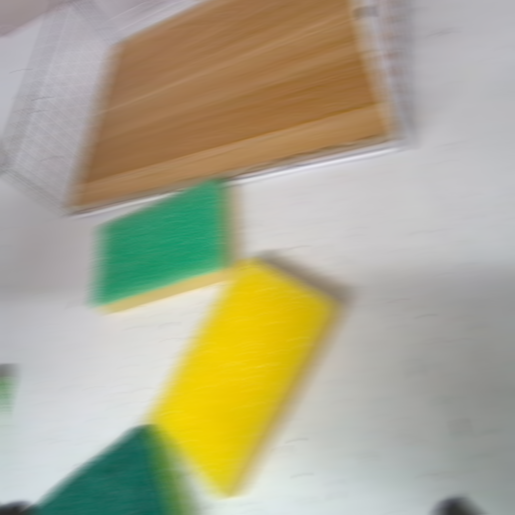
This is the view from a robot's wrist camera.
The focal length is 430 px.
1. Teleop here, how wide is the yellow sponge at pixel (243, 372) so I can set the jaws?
71 mm
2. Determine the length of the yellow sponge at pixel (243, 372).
114 mm
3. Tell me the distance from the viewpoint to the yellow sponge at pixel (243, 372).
247 mm
